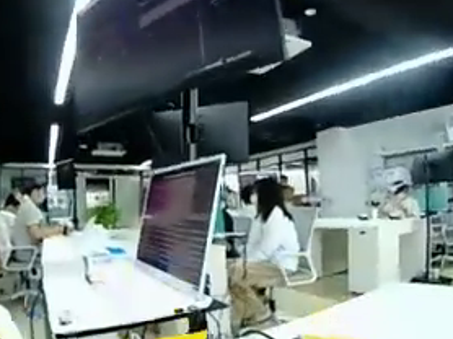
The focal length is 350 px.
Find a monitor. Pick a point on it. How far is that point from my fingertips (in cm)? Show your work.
Where the fingertips would meet: pixel (277, 329), depth: about 12.8 cm
Monitor: pixel (180, 207), depth: about 67.2 cm
Forward = object depth - fingertip depth = 67.2 - 12.8 = 54.4 cm
Right of the fingertips: about -14.7 cm
Down from the fingertips: about -1.8 cm
Distance = sqrt(forward^2 + right^2 + down^2) = sqrt(54.4^2 + (-14.7)^2 + (-1.8)^2) = 56.4 cm
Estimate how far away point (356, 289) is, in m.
3.335
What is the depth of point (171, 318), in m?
0.493
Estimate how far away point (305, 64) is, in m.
4.150
